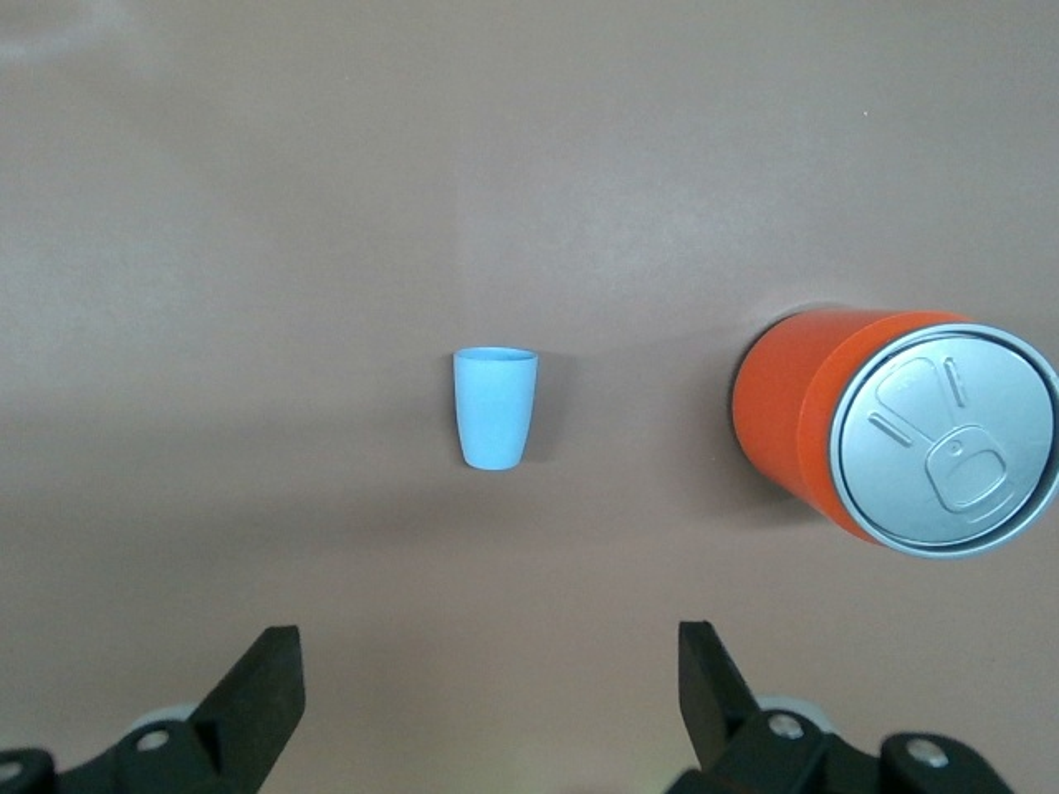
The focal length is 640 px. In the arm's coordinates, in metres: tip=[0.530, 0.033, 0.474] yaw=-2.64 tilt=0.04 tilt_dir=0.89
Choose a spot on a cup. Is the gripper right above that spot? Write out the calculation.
Cup: at (493, 379)
Going straight down, the gripper lands at: (536, 396)
Gap right in the picture ≈ -0.036 m
Gap up in the picture ≈ 0.024 m
Picture right, in the arm's axes = (cos(yaw), sin(yaw)) = (cos(-2.64), sin(-2.64)) = (-0.877, -0.481)
Picture up, in the arm's axes = (-sin(yaw), cos(yaw)) = (0.481, -0.877)
Move = gap right × picture right + gap up × picture up = -0.036 × (-0.877, -0.481) + 0.024 × (0.481, -0.877) = (0.043, -0.004) m
Goal = tip + move = (0.530, 0.033) + (0.043, -0.004) = (0.573, 0.029) m
Distance to move = √(0.043² + (-0.004)²) = 0.043 m
Lined up (within 0.02 m)? 0.043 ≥ 0.02, so no
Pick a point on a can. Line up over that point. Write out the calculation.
Can: at (905, 422)
Going straight down, the gripper lands at: (536, 396)
Gap right in the picture ≈ 0.257 m
Gap up in the picture ≈ 0.004 m
Picture right, in the arm's axes = (cos(yaw), sin(yaw)) = (cos(-2.64), sin(-2.64)) = (-0.877, -0.481)
Picture up, in the arm's axes = (-sin(yaw), cos(yaw)) = (0.481, -0.877)
Move = gap right × picture right + gap up × picture up = 0.257 × (-0.877, -0.481) + 0.004 × (0.481, -0.877) = (-0.223, -0.127) m
Goal = tip + move = (0.530, 0.033) + (-0.223, -0.127) = (0.307, -0.094) m
Distance to move = √((-0.223)² + (-0.127)²) = 0.257 m
Lined up before the move (within 0.02 m)? 0.257 ≥ 0.02, so no
